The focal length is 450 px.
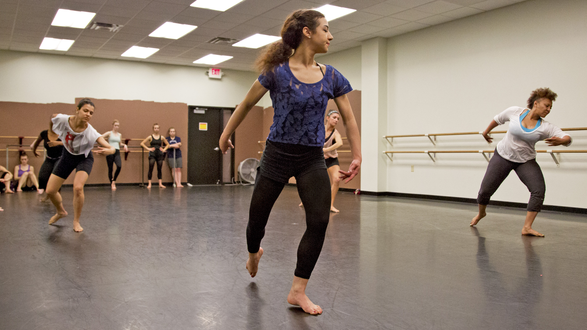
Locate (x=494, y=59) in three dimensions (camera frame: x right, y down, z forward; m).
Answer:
(3.26, -1.71, 7.34)

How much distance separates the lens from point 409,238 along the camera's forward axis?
4.15 metres

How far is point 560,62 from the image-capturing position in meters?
6.50

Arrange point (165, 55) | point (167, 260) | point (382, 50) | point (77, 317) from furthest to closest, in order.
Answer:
point (165, 55)
point (382, 50)
point (167, 260)
point (77, 317)

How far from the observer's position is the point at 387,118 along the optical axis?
9352 mm

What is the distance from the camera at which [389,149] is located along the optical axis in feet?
30.5

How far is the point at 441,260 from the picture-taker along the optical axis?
323cm

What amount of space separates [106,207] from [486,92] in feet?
20.3

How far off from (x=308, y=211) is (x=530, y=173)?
10.1 ft

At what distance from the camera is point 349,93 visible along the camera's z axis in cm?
1043

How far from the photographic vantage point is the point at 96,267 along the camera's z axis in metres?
2.95

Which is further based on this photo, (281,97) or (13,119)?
(13,119)

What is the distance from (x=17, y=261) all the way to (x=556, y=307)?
3.30 metres

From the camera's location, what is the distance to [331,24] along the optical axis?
26.6 ft

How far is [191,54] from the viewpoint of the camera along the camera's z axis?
35.7ft

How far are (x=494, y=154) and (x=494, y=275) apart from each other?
2.10 metres

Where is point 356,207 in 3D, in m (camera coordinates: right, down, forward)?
(0.95, 0.64, 6.81)

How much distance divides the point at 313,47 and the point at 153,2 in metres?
5.75

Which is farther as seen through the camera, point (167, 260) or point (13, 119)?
point (13, 119)

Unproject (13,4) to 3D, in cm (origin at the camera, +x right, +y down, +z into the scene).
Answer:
(-440, -252, 709)

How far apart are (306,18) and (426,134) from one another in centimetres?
667

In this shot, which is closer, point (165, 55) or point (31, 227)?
point (31, 227)

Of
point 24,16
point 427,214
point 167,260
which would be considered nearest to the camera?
point 167,260
